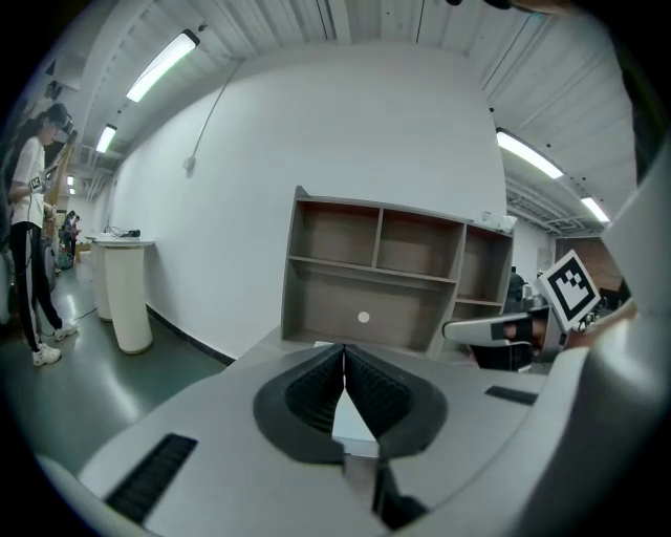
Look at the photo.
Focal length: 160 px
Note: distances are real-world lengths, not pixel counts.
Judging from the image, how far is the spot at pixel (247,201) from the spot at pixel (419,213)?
31.9 inches

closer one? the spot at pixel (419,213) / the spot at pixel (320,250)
the spot at pixel (419,213)

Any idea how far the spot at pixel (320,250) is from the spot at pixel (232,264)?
20.1 inches

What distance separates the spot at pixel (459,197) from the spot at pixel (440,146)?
10.8 inches

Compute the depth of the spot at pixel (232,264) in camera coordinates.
30.4 inches

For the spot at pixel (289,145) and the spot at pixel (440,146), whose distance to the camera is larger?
the spot at pixel (289,145)

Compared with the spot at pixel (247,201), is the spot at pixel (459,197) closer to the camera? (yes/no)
yes

